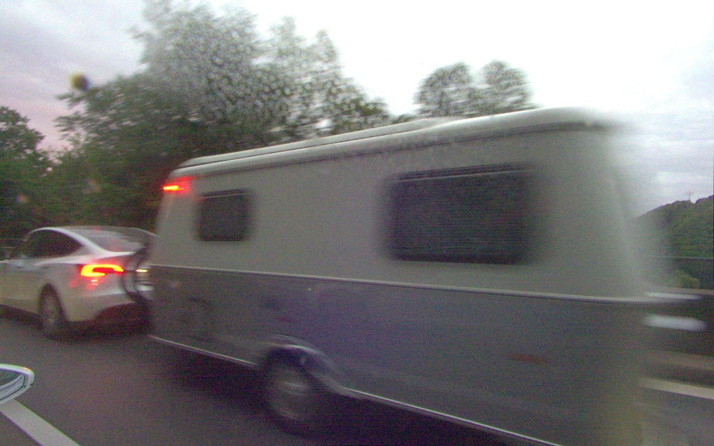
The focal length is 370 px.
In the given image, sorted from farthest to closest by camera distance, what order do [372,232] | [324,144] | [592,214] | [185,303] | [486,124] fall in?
[185,303], [324,144], [372,232], [486,124], [592,214]

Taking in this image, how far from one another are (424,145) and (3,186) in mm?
48294

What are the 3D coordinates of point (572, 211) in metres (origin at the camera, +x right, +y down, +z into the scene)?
(1.08, -0.09, 1.84)

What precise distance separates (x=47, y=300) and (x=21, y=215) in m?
47.8

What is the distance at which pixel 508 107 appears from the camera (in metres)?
2.13

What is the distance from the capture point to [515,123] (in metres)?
1.95

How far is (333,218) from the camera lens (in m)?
2.53

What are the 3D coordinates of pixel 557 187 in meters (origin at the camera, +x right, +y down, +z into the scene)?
(1.03, -0.21, 1.89)

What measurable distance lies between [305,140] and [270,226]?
0.73 m

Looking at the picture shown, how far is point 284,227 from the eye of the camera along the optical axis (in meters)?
2.80

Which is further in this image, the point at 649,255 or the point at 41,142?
the point at 41,142

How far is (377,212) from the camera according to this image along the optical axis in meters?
2.36

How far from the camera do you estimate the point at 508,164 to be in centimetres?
195

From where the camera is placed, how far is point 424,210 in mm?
2182

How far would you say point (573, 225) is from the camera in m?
1.82

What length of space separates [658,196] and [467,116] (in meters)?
1.06

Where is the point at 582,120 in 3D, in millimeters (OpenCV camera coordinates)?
(1092, -508, 1773)

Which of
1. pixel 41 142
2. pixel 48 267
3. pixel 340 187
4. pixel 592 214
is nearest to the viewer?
pixel 592 214

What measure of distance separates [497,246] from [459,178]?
43cm

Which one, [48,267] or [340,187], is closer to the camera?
[340,187]

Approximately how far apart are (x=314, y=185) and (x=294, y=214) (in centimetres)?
28

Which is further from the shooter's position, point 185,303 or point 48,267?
point 48,267

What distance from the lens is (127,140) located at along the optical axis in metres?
25.1
